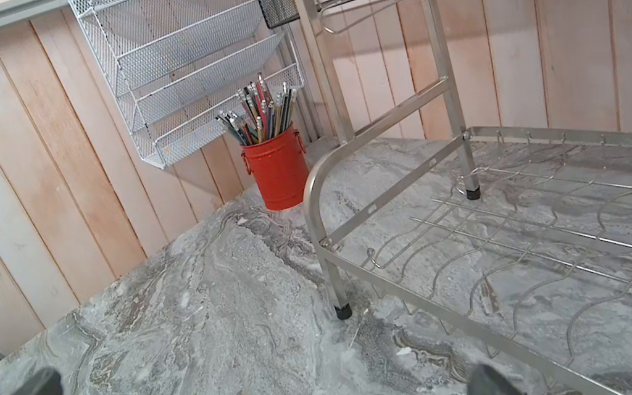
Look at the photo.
Prompt: camera to the spot at pixel <226, 162> longer than camera to the spot at pixel <528, 239>?
Response: Yes.

Prompt: Work out how far the spot at pixel <439, 92> is from the camera's viewpoint.
Response: 47.7 centimetres.

Prompt: How far from the camera would you say the spot at pixel <22, 366> is?
Response: 54.6 centimetres.

Prompt: Depth estimate for the spot at pixel <298, 103>, please.
Response: 95.0 centimetres.

Prompt: What's the camera depth reading for the spot at pixel <118, 131>?
Response: 70.7 centimetres.

Prompt: From this vantage point, how far off is the spot at pixel <563, 36>?
Response: 55.4 centimetres.

